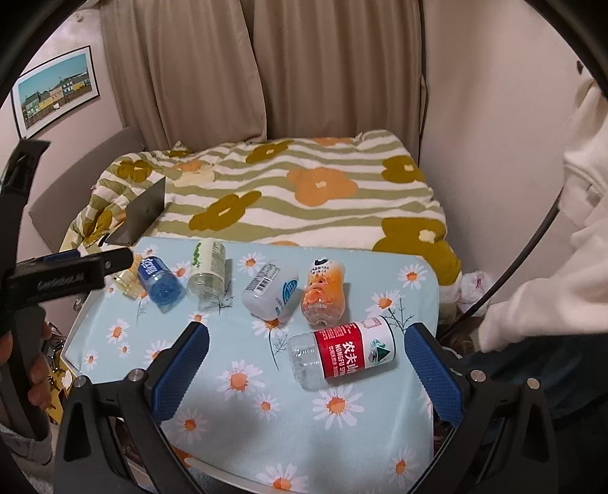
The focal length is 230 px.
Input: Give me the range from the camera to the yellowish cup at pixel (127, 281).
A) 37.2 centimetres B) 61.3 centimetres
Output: A
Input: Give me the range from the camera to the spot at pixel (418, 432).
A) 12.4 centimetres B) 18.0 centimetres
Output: B
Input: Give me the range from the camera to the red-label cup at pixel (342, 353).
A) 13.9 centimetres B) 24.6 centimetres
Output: B
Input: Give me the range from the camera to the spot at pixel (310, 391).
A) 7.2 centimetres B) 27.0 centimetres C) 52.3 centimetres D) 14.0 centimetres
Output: B
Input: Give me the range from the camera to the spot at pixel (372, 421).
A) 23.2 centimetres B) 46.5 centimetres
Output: A
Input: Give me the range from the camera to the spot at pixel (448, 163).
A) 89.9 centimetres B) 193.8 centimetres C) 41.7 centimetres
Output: A
